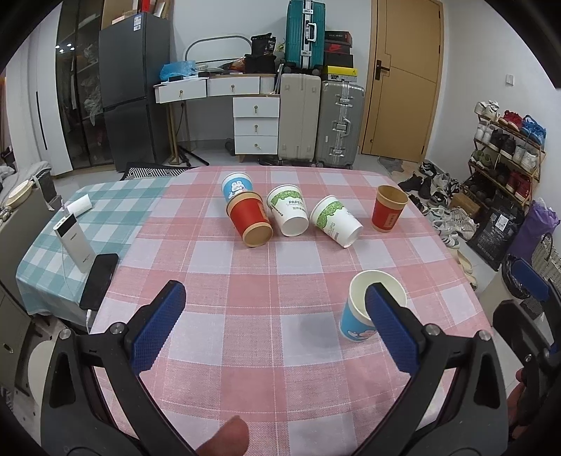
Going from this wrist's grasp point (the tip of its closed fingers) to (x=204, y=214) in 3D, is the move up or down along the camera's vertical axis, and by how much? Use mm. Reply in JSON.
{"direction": "up", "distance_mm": 51}

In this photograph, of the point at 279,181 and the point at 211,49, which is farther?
the point at 211,49

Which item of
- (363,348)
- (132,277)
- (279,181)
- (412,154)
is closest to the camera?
(363,348)

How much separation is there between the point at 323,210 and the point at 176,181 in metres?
0.431

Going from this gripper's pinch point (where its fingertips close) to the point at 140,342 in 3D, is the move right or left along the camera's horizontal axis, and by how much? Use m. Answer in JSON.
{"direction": "left", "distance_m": 0.051}

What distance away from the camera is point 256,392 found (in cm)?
19.4

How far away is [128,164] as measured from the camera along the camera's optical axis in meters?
1.616

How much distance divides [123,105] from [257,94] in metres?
1.150

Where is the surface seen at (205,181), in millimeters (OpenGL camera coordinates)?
(-193, 112, -577)

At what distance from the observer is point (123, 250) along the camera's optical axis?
1.540 feet

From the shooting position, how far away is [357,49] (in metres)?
1.511

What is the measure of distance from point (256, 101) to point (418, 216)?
4.567 ft

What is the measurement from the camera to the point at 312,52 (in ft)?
4.048

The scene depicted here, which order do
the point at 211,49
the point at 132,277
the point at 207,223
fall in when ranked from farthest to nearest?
the point at 211,49, the point at 207,223, the point at 132,277

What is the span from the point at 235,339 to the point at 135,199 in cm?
65.0

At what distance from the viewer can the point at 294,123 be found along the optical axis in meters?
1.546

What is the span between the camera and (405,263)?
0.362 meters

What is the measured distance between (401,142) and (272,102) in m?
1.691

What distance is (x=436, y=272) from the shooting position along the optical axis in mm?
339

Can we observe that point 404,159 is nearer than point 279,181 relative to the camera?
No

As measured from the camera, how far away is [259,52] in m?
1.231

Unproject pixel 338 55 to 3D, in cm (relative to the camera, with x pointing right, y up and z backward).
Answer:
(51.4, 133.5, -130.6)

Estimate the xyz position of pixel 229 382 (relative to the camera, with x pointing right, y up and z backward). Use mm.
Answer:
(-54, -192, -202)

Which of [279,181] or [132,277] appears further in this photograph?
[279,181]

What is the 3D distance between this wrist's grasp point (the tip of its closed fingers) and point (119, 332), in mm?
93

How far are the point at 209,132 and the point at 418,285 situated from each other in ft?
7.150

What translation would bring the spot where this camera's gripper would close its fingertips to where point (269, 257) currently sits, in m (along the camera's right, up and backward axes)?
(-0.009, -0.028, -0.238)
